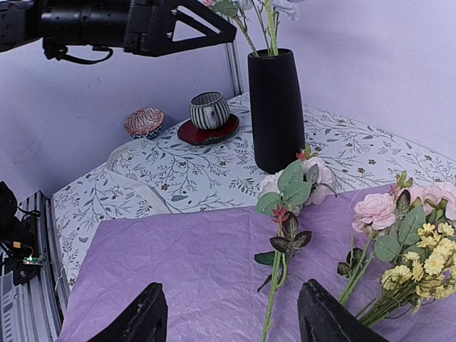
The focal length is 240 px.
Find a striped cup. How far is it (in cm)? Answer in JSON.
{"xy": [209, 110], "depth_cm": 54.1}
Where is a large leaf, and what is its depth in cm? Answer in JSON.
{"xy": [414, 221], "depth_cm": 23.5}
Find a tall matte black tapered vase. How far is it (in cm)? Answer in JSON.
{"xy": [276, 105], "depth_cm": 35.9}
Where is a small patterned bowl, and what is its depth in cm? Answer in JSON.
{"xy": [144, 124], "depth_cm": 64.0}
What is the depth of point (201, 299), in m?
0.272
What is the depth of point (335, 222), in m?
0.333
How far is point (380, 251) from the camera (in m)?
0.244
